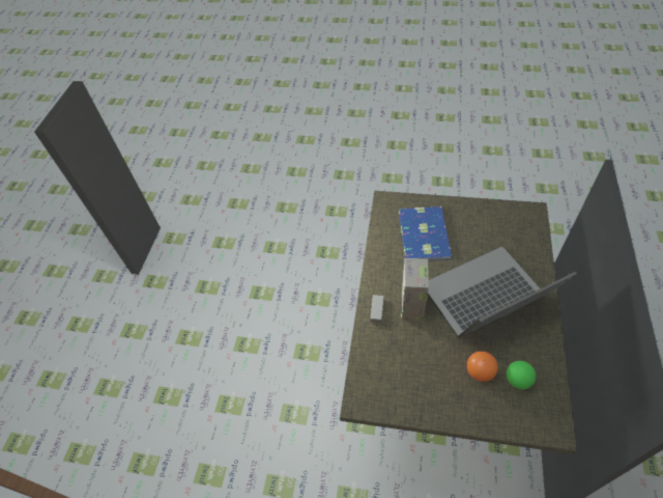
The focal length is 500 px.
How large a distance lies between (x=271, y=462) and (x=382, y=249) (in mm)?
989

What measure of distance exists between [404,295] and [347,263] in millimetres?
1162

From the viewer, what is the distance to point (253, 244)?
2.648 m

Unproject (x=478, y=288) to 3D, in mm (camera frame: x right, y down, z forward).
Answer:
(443, 121, 1517)

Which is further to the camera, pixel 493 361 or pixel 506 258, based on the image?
pixel 506 258

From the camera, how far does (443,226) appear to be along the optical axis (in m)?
1.668

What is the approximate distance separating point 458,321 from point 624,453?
513 mm

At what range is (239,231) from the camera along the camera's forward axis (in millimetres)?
2705

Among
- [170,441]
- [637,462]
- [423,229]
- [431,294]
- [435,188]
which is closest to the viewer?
[637,462]

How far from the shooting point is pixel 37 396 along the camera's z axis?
2213mm

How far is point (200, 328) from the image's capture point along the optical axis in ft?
7.759

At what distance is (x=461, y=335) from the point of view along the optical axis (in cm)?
140.8

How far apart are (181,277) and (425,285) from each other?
5.168 ft

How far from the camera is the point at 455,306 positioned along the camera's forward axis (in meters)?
1.487

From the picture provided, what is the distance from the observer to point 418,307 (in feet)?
4.677

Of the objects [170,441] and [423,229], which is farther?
[170,441]

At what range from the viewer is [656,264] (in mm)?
2408

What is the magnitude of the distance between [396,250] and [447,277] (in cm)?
19.0

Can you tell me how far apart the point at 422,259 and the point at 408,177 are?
1.543 meters

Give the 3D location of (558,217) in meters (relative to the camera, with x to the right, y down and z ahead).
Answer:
(1.186, -0.165, 2.618)

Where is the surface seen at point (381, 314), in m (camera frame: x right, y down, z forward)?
(0.148, 0.193, 1.476)

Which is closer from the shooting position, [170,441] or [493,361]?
[493,361]

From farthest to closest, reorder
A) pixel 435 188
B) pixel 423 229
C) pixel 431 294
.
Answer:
pixel 435 188
pixel 423 229
pixel 431 294
